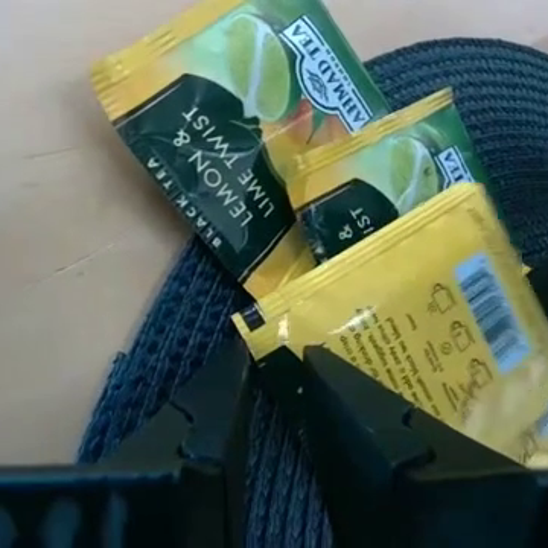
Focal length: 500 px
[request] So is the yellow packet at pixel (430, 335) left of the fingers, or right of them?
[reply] That's right.
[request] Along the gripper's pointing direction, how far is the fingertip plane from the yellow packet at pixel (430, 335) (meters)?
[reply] About 0.010m, forward only.
